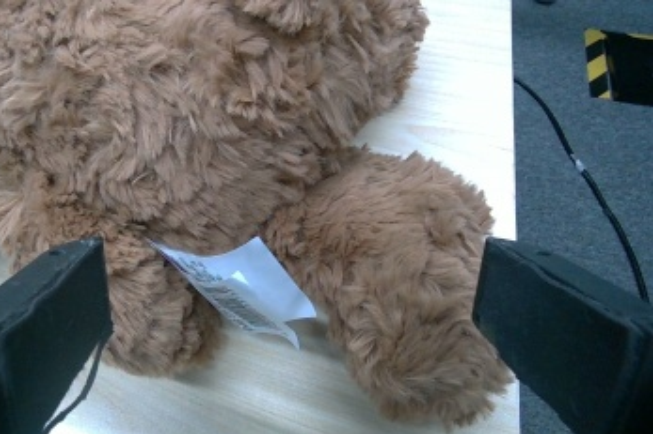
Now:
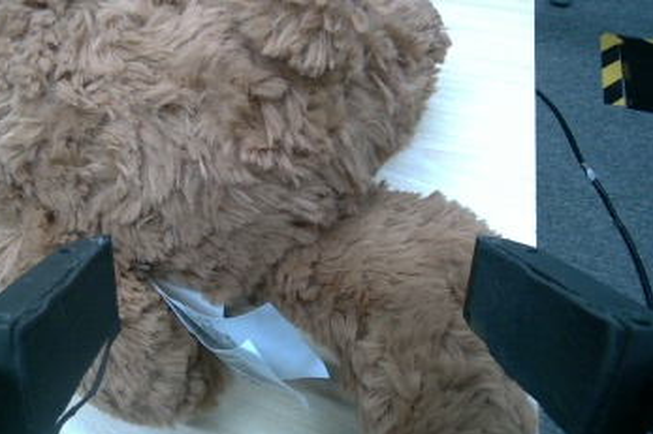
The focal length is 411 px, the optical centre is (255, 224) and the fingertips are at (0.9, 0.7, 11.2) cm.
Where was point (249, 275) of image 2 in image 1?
[240, 233]
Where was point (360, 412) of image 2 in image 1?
[348, 356]
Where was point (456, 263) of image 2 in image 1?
[432, 210]
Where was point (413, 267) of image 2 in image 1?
[392, 216]
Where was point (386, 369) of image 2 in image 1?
[370, 310]
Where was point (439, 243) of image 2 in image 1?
[417, 193]
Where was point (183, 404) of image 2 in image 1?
[179, 353]
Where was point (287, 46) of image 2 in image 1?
[266, 4]
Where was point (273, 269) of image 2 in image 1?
[263, 227]
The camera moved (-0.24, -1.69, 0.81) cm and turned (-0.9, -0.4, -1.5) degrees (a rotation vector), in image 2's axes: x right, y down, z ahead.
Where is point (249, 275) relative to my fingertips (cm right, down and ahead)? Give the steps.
Same point in image 1: (240, 233)
Lens distortion: small
Corrected for the turn = (240, 233) rotated by (0.9, 0.4, 1.5) degrees = (243, 226)
Disparity in y = 226 - 275 = -49 px
Pixels from centre = 226 - 224 = 2 px
Depth = (focal length * move down - pixels from centre * move ahead) / disparity = (411 * (-1.69) - 2 * 0.81) / (-49) = (-694.59 - 1.62) / (-49) = -696.21 / (-49) = 14.2 cm
Right of the camera = (x - centre x) * depth / focal length = (249 - 255) * 14.2 / 411 = -0.2 cm
Down from the camera = (y - centre y) * depth / focal length = (275 - 224) * 14.2 / 411 = 1.8 cm
Offset = (right, down, depth) - fingertips = (-0.2, 1.8, 14.2) - (0.9, 0.7, 11.2) = (-1.1, 1.1, 3.0) cm
Would the fingertips close on that exact spot? no
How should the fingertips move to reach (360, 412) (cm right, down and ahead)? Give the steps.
Same point in image 1: (348, 356)
Lens distortion: small
Corrected for the turn = (348, 356) rotated by (0.9, 0.4, 1.5) degrees = (347, 352)
Disparity in y = 352 - 412 = -60 px
Pixels from centre = 352 - 224 = 128 px
Depth = (focal length * move down - pixels from centre * move ahead) / disparity = (411 * (-1.69) - 128 * 0.81) / (-60) = (-694.59 - 103.68) / (-60) = -798.27 / (-60) = 13.3 cm
Right of the camera = (x - centre x) * depth / focal length = (360 - 255) * 13.3 / 411 = 3.4 cm
Down from the camera = (y - centre y) * depth / focal length = (412 - 224) * 13.3 / 411 = 6.1 cm
Offset = (right, down, depth) - fingertips = (3.4, 6.1, 13.3) - (0.9, 0.7, 11.2) = (2.5, 5.4, 2.1) cm
Would the fingertips close on that exact spot? no
